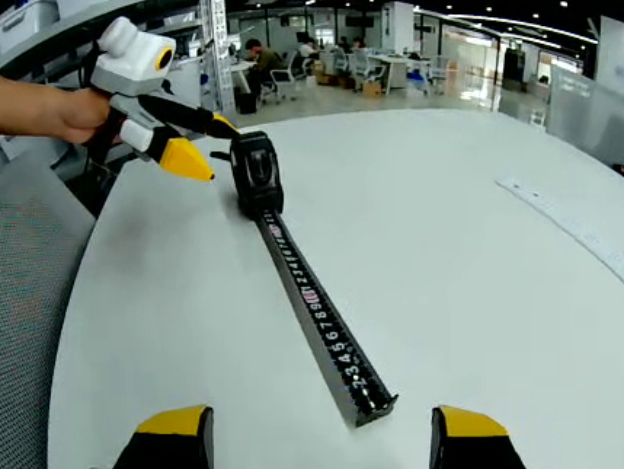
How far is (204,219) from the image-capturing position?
0.341 m

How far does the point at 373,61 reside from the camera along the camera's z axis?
4413 millimetres

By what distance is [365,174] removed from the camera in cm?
41.3

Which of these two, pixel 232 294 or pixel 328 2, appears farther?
pixel 328 2

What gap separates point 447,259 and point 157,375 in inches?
10.20

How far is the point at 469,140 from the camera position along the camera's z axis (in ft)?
1.824

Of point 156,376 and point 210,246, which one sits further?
point 210,246

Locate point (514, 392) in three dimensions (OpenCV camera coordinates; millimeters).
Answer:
(136, 103, 153)

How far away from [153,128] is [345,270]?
19.9 centimetres

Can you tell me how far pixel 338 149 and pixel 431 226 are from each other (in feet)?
0.815

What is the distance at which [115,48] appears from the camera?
0.201 meters

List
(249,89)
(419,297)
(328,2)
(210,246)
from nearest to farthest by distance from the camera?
(419,297) < (210,246) < (249,89) < (328,2)

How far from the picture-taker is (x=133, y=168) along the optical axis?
527 millimetres

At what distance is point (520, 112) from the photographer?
3.451 metres

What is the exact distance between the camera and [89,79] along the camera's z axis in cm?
21.5

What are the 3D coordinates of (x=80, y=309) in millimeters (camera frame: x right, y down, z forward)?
(-224, 66, 229)

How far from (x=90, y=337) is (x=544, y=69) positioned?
6376 mm

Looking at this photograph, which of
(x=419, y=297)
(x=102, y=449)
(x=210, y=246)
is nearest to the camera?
(x=102, y=449)

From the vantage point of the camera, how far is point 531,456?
115 millimetres

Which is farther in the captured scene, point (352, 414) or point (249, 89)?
point (249, 89)

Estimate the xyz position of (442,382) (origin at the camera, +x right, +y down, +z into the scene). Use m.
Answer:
(0.084, 0.094, 0.169)

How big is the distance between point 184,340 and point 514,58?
6.418 meters
